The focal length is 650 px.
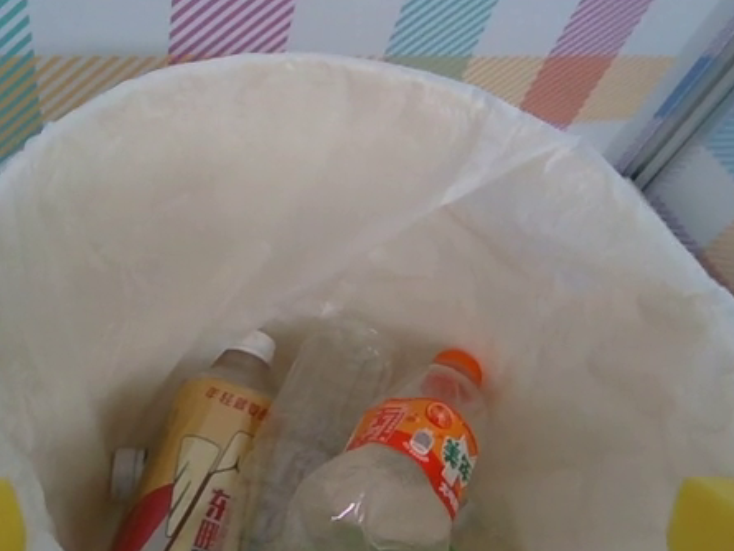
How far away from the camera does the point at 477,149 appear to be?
291 millimetres

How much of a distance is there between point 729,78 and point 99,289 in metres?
0.703

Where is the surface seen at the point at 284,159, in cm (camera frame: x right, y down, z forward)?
(-3.9, -5.5, 30.3)

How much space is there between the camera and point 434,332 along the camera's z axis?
0.372 m

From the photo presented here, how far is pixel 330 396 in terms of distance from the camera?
34.5 cm

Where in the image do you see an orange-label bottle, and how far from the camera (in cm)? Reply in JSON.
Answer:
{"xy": [411, 472], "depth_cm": 26.5}

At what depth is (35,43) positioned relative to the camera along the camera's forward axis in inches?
15.98

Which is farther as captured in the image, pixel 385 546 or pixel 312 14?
pixel 312 14

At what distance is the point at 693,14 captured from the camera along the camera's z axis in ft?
2.100

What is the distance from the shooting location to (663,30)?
2.111 feet

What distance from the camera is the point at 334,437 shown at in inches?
12.78

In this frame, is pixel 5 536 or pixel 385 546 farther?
pixel 385 546

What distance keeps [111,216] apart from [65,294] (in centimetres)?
3.6

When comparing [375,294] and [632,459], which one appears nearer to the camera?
[632,459]

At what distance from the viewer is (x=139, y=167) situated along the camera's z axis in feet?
0.846

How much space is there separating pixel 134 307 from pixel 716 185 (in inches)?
27.86

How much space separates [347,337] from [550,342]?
0.121 metres

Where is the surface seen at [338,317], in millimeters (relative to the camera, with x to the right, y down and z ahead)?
(-17, 25, 389)
